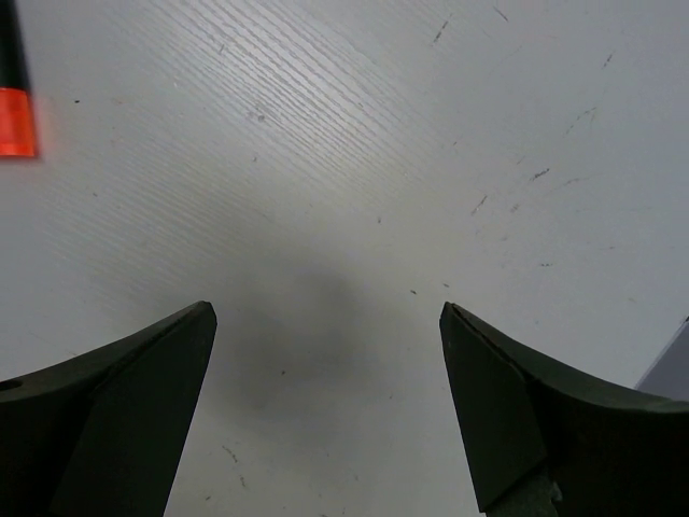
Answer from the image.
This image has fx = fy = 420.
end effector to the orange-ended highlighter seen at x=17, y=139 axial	10.2cm
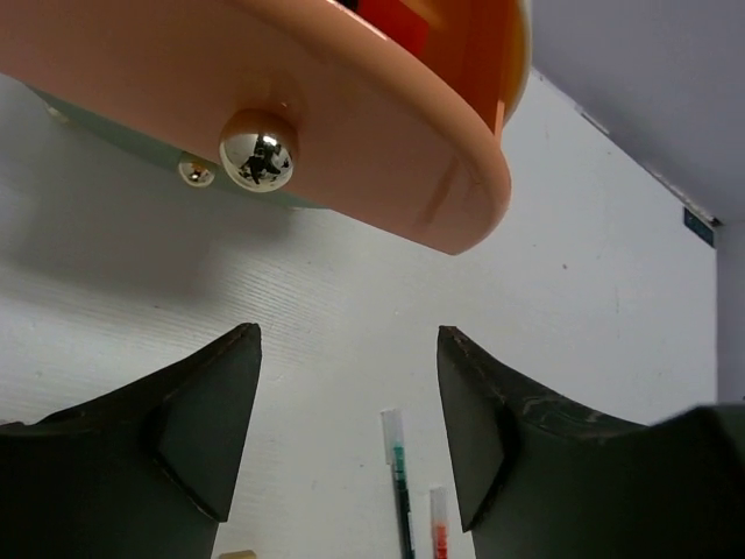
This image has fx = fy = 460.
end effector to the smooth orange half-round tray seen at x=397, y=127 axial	3.2cm
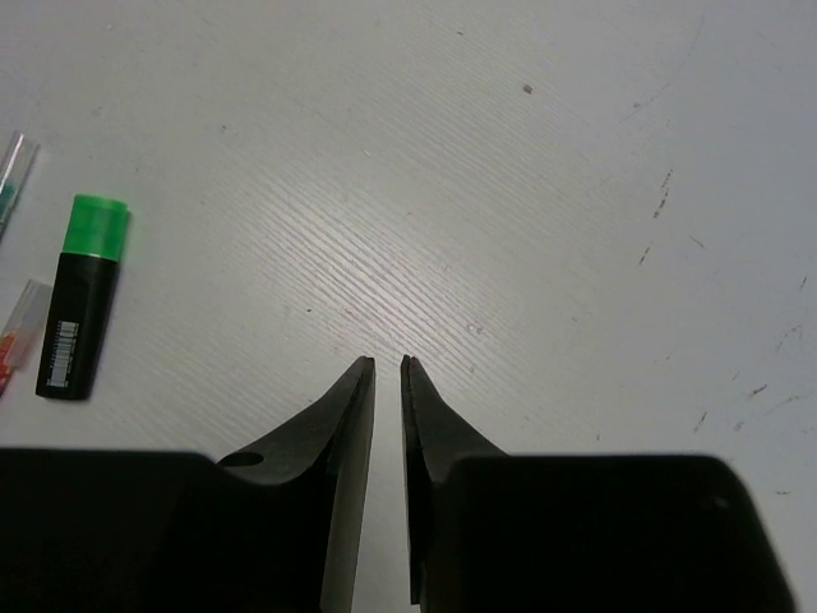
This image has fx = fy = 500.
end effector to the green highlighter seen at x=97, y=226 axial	11.4cm
